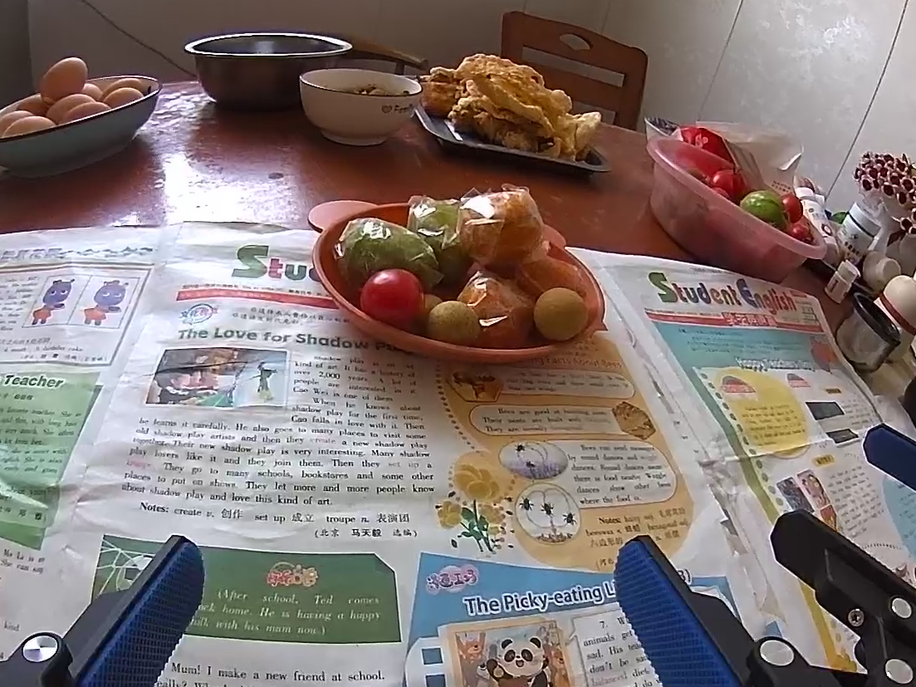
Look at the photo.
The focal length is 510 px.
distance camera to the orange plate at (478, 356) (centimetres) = 21.4
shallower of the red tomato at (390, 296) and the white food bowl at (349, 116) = red tomato
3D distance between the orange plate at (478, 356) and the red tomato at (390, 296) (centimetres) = 4.5
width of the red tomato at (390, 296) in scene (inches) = 1.0
